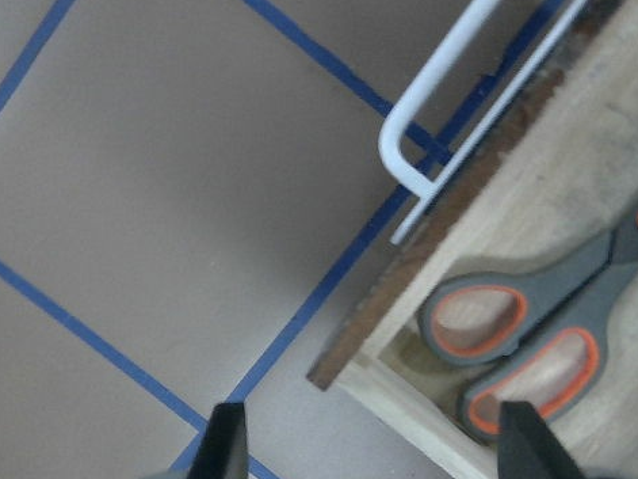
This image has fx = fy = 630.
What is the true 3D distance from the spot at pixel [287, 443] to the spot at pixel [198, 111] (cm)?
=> Approx. 22.5 cm.
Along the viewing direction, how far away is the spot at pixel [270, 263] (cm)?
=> Approx. 40.9 cm.
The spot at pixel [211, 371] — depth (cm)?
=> Approx. 41.3 cm.
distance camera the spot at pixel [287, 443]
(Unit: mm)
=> Approx. 410 mm.
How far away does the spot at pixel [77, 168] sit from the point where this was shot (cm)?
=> Approx. 41.7 cm.
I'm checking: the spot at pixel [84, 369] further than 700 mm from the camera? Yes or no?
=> No.
